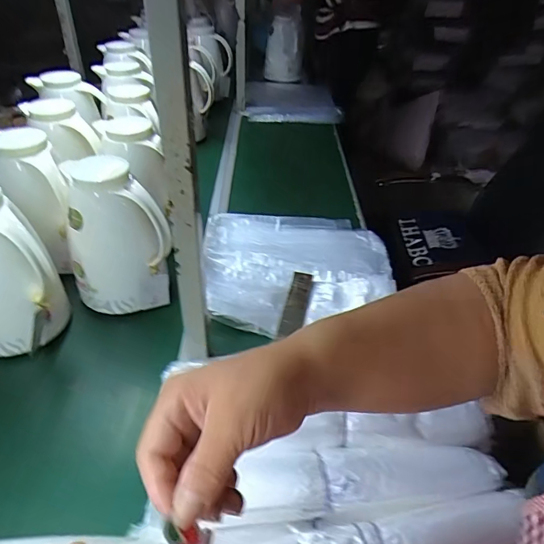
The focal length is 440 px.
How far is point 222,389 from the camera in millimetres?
242

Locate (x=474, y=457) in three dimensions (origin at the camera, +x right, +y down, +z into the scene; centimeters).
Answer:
(24.2, 22.3, 52.6)

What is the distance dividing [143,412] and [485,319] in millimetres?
612

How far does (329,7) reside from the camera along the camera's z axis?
1.891 metres

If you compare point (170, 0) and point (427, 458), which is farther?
point (427, 458)

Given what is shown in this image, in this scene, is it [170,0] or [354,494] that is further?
[354,494]

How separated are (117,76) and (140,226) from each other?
2.207 ft

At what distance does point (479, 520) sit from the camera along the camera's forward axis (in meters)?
0.450

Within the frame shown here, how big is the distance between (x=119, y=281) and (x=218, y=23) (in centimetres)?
220.4

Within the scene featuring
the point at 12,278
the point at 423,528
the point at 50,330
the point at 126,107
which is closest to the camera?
the point at 423,528

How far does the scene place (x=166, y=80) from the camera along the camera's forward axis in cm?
41.6

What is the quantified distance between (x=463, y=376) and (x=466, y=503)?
240mm

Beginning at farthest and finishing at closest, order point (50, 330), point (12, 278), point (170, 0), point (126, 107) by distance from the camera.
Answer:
1. point (126, 107)
2. point (50, 330)
3. point (12, 278)
4. point (170, 0)

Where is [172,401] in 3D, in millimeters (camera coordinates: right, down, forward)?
(-56, 72, 245)

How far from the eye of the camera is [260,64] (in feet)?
7.315

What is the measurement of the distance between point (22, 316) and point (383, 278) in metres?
0.612

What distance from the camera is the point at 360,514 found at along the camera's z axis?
0.467 metres

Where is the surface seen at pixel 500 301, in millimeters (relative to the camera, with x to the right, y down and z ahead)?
(172, 22, 330)

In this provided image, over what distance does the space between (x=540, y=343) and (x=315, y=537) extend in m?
0.294

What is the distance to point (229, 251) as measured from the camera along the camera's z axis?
945mm

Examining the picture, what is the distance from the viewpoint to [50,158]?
2.563ft

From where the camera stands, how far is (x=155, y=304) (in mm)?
806
